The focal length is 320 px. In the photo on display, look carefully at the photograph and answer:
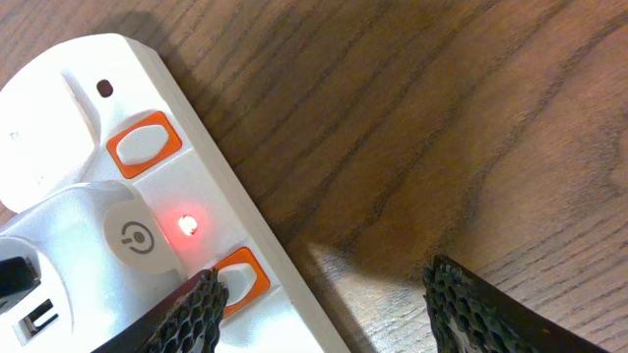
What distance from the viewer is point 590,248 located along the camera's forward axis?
0.323 ft

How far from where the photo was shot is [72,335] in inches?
2.84

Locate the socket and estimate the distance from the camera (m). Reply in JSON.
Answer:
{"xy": [88, 116], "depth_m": 0.107}

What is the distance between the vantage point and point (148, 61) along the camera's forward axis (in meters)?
0.117

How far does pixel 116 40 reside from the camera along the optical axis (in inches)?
4.42

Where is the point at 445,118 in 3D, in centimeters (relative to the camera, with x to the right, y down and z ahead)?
(4.4, -2.0, 10.7)

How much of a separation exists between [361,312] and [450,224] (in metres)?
0.045

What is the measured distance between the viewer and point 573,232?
0.100 metres

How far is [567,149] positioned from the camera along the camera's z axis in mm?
99

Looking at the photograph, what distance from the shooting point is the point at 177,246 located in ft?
0.336

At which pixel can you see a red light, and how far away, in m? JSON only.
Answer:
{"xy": [186, 224], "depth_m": 0.104}

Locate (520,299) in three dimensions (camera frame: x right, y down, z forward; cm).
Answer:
(6.7, 4.0, 10.4)

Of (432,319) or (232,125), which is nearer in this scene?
(432,319)

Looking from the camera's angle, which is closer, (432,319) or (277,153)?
(432,319)

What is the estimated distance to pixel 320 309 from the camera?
11.4 cm

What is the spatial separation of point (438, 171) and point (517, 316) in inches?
2.14

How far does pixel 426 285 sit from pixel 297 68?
0.282 ft

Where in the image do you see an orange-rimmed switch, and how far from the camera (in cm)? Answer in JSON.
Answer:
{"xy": [245, 274], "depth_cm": 10.3}

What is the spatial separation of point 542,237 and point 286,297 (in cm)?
8.4
